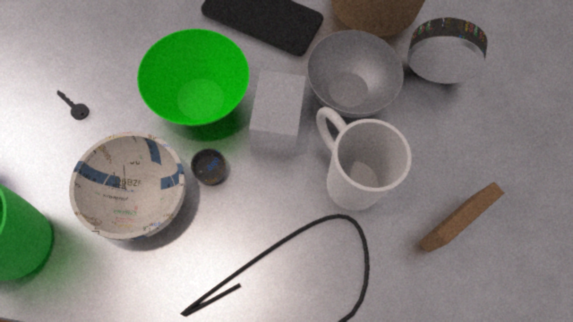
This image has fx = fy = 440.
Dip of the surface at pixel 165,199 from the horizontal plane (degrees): 38 deg
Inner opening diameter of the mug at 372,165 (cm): 7cm
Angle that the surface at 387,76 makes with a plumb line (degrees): 38 deg
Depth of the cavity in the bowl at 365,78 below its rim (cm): 4cm
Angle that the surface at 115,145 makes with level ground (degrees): 83 deg
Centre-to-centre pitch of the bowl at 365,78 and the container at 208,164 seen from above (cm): 19cm
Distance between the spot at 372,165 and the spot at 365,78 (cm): 12cm
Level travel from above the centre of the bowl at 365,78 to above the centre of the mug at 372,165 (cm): 12cm
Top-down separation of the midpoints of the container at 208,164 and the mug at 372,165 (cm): 16cm
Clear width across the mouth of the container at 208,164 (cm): 3cm
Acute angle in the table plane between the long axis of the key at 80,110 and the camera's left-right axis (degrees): 33 deg
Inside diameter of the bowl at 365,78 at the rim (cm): 11cm
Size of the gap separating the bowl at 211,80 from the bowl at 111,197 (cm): 2cm
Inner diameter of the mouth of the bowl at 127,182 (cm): 10cm
